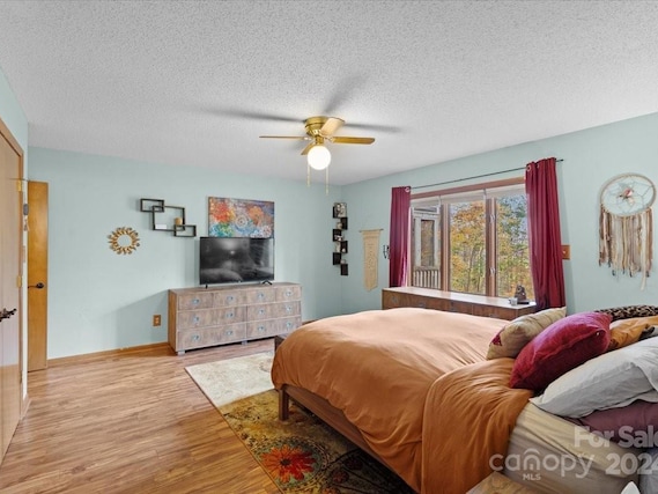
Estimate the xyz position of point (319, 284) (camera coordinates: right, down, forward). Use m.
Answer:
(-0.16, 0.64, 6.00)

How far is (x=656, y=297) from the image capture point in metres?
2.86

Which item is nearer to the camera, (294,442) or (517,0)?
(517,0)

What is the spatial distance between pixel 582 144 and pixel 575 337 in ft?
8.61

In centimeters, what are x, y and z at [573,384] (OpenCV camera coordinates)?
(91, 51, 131)

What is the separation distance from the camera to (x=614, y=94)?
2.49m

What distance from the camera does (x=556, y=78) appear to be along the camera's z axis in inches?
88.4

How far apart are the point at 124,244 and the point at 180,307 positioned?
1.07 meters

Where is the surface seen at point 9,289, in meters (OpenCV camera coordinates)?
(-2.13, 0.29, 2.29)

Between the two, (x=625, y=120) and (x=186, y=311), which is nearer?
(x=625, y=120)

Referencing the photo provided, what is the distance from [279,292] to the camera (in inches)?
197

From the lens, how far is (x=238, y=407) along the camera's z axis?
2.88m

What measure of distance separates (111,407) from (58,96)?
2470 millimetres

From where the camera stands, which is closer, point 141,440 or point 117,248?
point 141,440

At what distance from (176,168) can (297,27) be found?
3498 millimetres

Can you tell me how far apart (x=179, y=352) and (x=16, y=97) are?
9.86ft

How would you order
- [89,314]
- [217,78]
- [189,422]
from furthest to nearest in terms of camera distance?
[89,314] > [189,422] > [217,78]

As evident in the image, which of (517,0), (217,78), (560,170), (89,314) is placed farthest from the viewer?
(89,314)

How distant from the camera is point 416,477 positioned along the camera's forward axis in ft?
5.21

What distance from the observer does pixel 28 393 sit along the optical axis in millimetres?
3110

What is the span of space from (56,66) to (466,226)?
4.21m

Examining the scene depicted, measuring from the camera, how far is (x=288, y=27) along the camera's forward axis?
1.72m

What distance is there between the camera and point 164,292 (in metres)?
4.58
